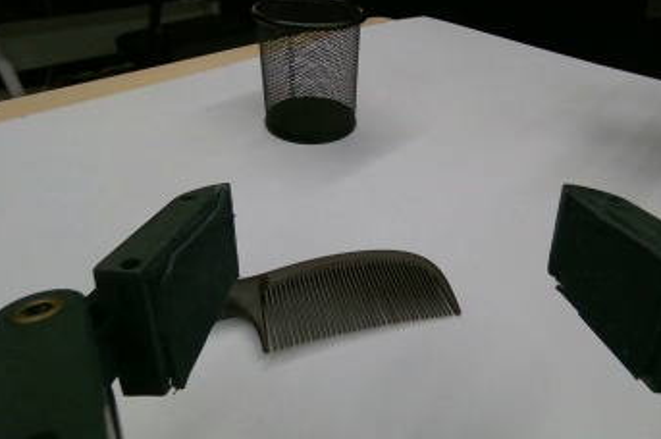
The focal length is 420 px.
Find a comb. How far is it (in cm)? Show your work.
Position in the image: (326, 297)
Edges: (230, 317), (444, 275)
Apparent size = sqrt((444 - 230)^2 + (317 - 275)^2) = 218 px
Physical size: about 12.0 cm
Distance = focal length * physical size / apparent size = 420 * 12.0 / 218 = 23.1 cm
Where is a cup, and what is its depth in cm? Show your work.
Position in the image: (297, 95)
Edges: (263, 70), (357, 70)
Apparent size = 357 - 263 = 94 px
Physical size: about 7.5 cm
Distance = focal length * physical size / apparent size = 420 * 7.5 / 94 = 33.5 cm
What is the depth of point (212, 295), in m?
0.091
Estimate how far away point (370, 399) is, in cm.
18.7
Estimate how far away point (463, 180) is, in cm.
33.1
